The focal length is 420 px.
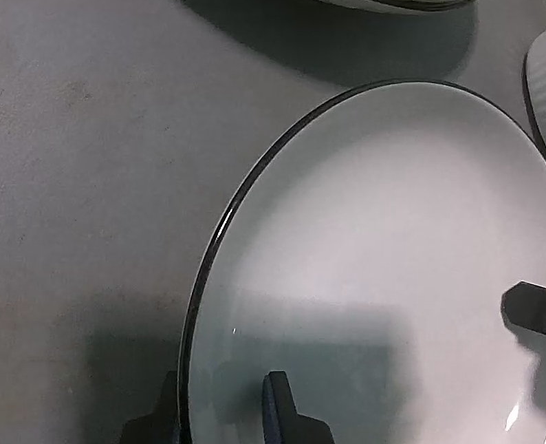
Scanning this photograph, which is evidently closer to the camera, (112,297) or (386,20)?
(112,297)

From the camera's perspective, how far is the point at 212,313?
99 mm

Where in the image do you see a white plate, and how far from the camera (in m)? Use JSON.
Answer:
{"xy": [384, 292], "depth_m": 0.124}

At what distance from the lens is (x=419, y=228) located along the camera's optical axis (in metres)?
0.128

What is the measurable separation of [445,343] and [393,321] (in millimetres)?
25

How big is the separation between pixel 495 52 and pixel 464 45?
0.069ft

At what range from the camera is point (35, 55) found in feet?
0.318

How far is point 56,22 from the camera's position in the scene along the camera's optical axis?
3.90 inches

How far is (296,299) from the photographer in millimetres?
111

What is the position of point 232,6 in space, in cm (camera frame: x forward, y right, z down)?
(11.9, -1.1, -6.7)

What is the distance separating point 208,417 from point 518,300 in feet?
0.383

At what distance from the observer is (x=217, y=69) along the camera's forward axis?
0.381 ft

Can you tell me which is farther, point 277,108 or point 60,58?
point 277,108

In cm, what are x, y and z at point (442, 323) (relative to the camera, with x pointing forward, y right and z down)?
(13.3, 5.8, 3.3)

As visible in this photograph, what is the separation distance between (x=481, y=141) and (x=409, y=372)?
0.078 meters

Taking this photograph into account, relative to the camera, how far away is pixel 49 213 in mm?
99

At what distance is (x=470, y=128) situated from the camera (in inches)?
4.77
